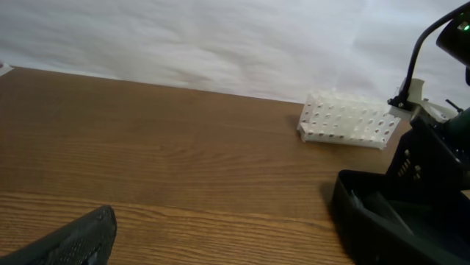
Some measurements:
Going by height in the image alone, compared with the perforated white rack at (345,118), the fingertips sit lower.
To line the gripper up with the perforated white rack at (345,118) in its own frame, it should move 7.9 inches right and 4.3 inches down.
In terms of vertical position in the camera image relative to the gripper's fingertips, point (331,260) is further down.
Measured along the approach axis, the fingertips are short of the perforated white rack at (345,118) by 14.5 inches.
